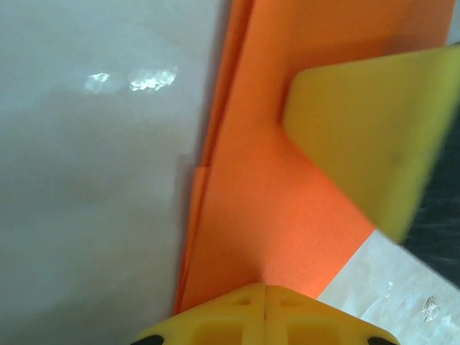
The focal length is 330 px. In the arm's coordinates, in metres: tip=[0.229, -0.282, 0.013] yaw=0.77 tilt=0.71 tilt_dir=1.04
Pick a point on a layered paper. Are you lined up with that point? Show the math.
Layered paper: at (277, 204)
Spot straight below the gripper: (261, 298)
Offset right in the picture ~ 0.005 m
Offset up in the picture ~ 0.028 m
Picture right, in the arm's axes = (cos(yaw), sin(yaw)) = (cos(0.77), sin(0.77)) = (0.718, 0.696)
Picture up, in the arm's axes = (-sin(yaw), cos(yaw)) = (-0.696, 0.718)
Move = offset right * picture right + offset up * picture up = 0.005 * (0.718, 0.696) + 0.028 * (-0.696, 0.718) = (-0.016, 0.024) m
New position = tip + move = (0.229, -0.282) + (-0.016, 0.024) = (0.213, -0.258) m
Distance to move = sqrt((-0.016)**2 + 0.024**2) = 0.029 m
Lined up (within 0.02 m)? 0.029 >= 0.02, so no
